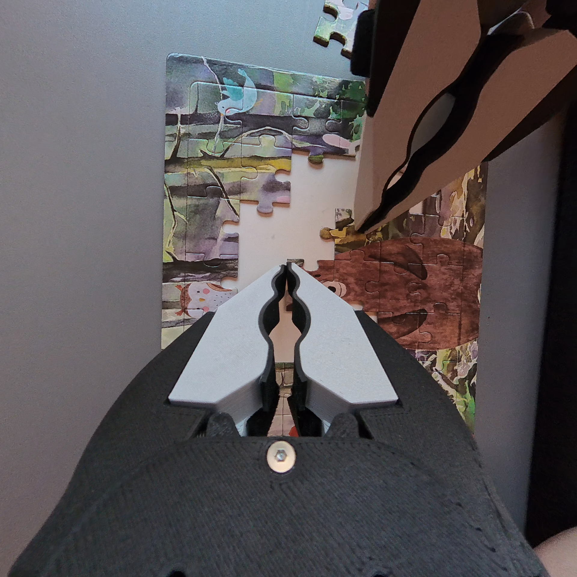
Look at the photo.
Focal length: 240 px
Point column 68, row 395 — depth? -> It's about 14.1 cm away.
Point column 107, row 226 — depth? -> It's about 14.1 cm away.
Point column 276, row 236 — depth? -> It's about 15.6 cm away.
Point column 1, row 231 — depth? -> It's about 13.4 cm away.
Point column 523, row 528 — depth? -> It's about 18.5 cm away.
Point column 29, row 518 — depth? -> It's about 14.0 cm away.
